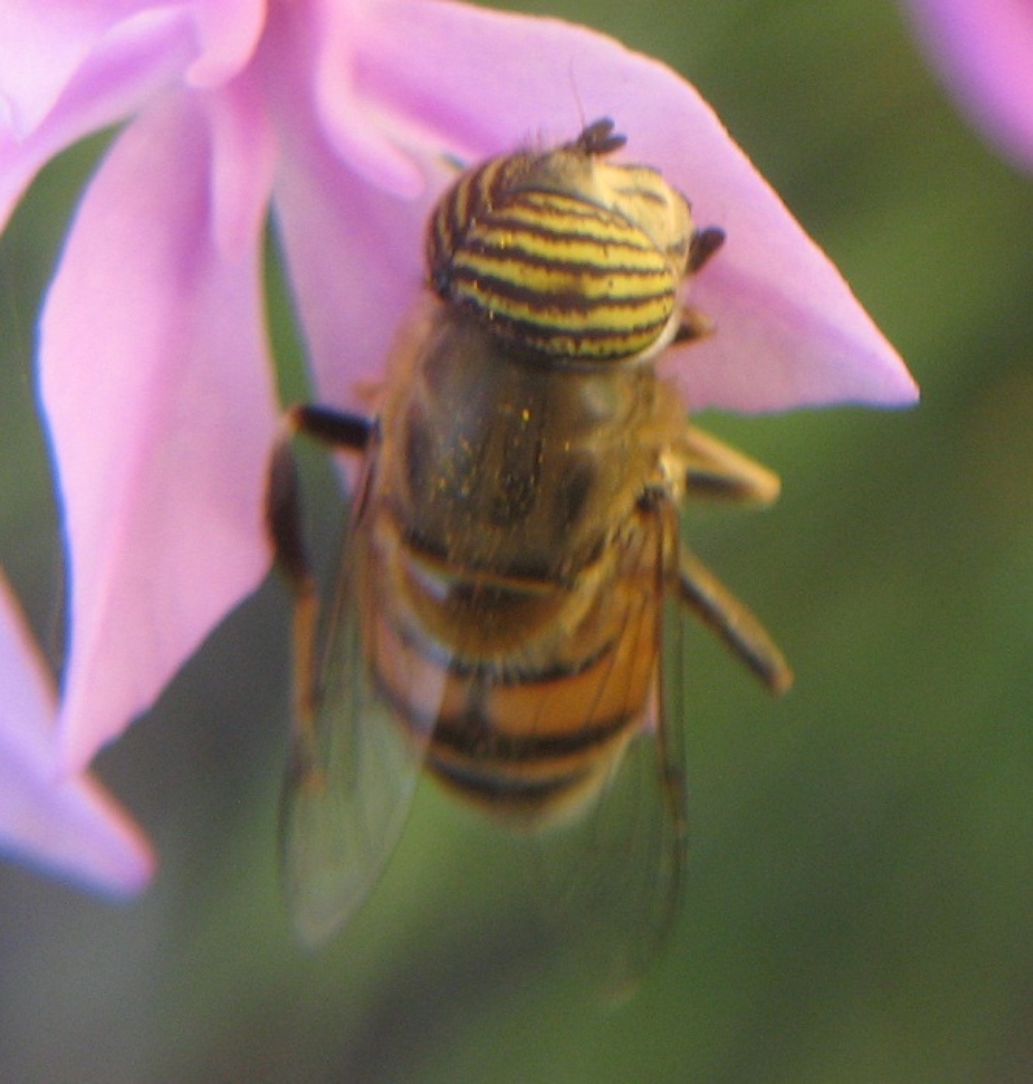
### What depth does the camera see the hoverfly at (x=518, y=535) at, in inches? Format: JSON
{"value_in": 1.8}

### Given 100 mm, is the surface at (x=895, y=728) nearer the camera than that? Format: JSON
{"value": true}

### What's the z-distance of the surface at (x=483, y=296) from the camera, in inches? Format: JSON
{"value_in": 1.7}

